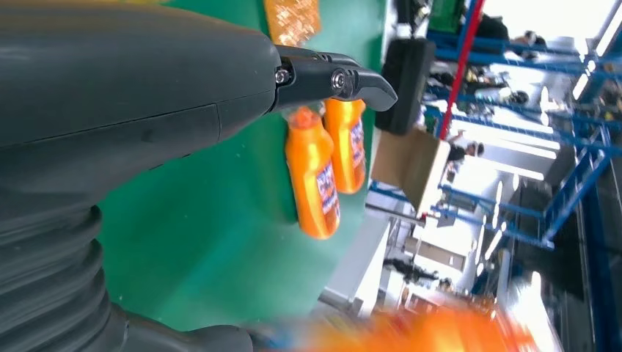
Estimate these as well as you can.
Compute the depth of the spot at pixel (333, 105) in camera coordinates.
The depth is 58.3 cm.
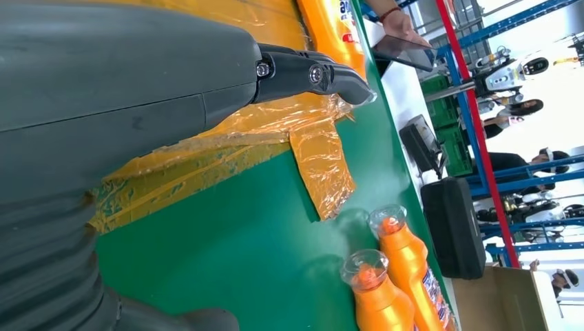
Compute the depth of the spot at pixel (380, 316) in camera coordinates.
The depth is 38.7 cm.
